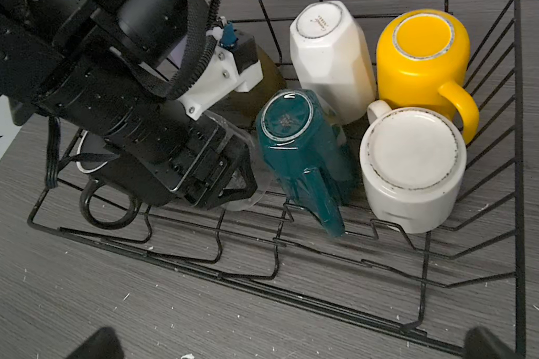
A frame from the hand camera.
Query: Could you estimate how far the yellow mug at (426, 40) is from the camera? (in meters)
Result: Somewhere near 0.308 m.
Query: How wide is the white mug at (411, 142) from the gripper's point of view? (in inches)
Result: Something like 3.1 in.
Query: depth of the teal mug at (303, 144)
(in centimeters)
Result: Estimated at 28.7 cm.
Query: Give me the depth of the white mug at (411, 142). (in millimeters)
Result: 287 mm or so.
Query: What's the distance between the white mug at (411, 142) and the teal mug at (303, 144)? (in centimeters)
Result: Close to 8.9 cm.
